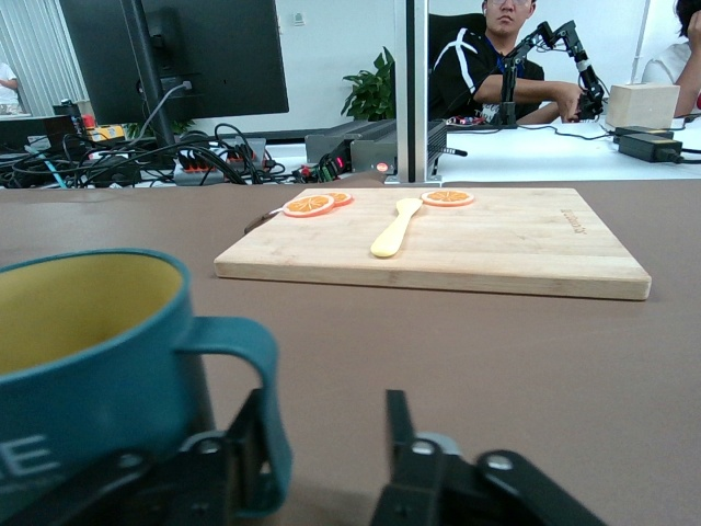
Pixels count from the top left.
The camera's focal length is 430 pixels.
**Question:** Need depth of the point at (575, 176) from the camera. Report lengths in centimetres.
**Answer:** 61.8 cm

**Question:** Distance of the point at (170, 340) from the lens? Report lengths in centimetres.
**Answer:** 11.4 cm

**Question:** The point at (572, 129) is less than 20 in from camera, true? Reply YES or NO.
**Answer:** NO

